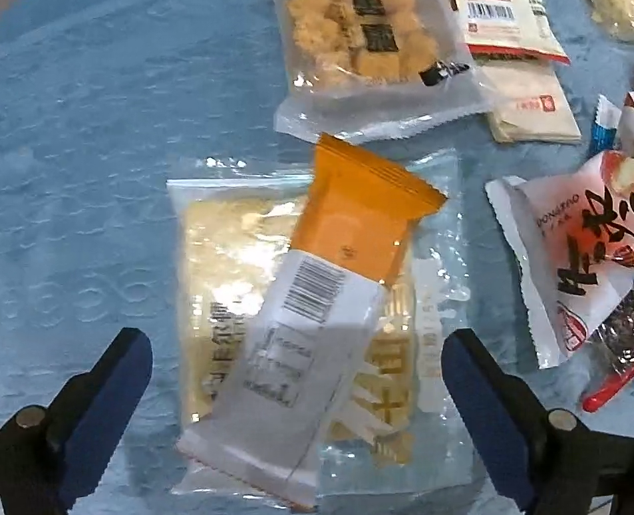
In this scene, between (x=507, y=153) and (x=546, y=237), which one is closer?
(x=546, y=237)

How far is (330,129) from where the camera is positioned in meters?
0.169

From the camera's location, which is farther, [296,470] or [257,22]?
[257,22]

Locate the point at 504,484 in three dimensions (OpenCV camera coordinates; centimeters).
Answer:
(4.0, 4.9, 7.0)

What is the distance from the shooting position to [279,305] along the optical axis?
13.3cm

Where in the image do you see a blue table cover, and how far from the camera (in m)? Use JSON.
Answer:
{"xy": [82, 120], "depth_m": 0.197}

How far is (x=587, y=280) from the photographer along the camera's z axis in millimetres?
136

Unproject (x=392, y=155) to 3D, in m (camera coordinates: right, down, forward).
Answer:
(0.037, -0.048, 0.189)

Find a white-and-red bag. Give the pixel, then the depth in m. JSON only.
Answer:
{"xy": [601, 253], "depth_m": 0.129}

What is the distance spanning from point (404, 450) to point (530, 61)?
0.200 m

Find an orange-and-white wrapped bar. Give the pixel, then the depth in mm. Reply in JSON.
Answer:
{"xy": [315, 306], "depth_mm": 133}

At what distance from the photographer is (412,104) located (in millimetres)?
166

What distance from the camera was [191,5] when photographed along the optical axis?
20.7cm

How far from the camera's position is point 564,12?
203 mm

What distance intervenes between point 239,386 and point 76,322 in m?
0.109

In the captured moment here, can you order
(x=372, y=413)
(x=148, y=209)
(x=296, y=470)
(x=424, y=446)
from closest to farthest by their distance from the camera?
(x=296, y=470) < (x=372, y=413) < (x=424, y=446) < (x=148, y=209)

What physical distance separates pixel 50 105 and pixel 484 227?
0.256 meters

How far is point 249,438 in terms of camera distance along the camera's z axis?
0.412ft

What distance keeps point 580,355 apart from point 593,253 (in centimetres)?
7.1

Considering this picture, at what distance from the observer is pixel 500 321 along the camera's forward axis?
17.7cm
